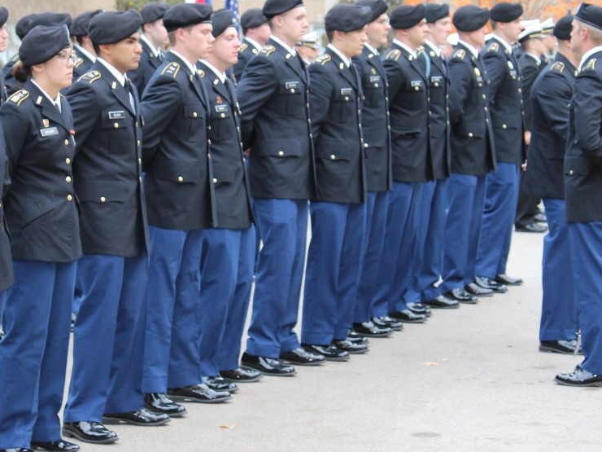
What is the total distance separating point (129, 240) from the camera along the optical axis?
24.7 ft

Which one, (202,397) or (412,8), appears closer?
(202,397)

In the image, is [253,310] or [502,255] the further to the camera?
[502,255]

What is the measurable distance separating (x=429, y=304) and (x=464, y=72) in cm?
200

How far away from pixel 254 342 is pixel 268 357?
5.4 inches

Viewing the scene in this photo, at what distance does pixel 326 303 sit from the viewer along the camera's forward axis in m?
10.0

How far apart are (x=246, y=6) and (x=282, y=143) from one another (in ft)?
170

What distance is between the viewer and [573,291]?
10.3 meters

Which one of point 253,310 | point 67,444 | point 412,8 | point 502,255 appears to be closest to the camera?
point 67,444

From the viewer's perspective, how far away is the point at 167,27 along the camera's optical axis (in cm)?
837

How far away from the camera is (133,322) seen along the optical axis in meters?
7.77

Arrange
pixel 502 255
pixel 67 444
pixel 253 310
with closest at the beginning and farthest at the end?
1. pixel 67 444
2. pixel 253 310
3. pixel 502 255

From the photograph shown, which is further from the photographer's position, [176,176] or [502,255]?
[502,255]

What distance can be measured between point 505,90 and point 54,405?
7.03 meters

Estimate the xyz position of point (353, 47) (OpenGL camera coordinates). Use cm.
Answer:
(36, 122, -991)

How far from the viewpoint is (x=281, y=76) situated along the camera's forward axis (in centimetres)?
938

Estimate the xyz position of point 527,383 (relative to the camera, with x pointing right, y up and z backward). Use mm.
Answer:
(1438, -1002, -9236)

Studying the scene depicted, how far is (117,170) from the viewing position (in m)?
7.53

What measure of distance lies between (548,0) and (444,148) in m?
30.3

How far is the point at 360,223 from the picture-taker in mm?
10219

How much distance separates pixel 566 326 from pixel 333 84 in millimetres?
2401

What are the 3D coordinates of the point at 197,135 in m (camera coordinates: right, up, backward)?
(-0.60, 0.52, -8.36)

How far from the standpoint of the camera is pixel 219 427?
789cm
